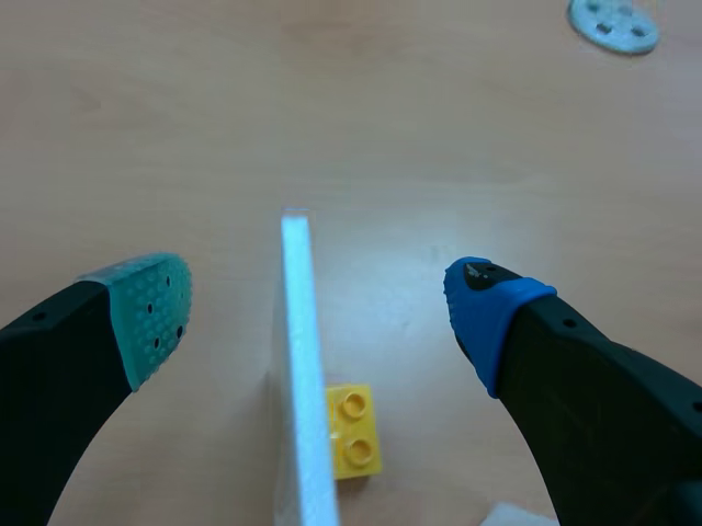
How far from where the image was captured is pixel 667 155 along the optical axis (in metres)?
0.29

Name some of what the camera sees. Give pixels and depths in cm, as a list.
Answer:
- card (302, 318): 8.7 cm
- yellow brick (352, 431): 16.6 cm

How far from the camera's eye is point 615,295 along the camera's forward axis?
0.23 metres

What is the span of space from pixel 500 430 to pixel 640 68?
0.32m

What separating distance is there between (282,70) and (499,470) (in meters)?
0.25

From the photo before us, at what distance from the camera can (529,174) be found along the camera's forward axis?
0.26m

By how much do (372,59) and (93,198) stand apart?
19.3cm

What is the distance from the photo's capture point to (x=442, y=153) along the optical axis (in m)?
0.26

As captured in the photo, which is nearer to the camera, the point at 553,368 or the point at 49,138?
the point at 553,368

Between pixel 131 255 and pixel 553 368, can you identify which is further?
pixel 131 255

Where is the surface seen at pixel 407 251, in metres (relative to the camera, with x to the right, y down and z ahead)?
(0.025, -0.005, 0.220)

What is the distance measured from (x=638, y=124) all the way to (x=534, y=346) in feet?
0.94

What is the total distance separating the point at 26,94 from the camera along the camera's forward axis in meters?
0.23

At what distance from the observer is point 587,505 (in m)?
0.08

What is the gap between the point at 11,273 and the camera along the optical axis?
18.3cm

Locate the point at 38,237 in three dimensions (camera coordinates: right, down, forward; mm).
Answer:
(-146, -11, 193)

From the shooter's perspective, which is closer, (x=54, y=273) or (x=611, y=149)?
(x=54, y=273)

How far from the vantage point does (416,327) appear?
0.20 meters
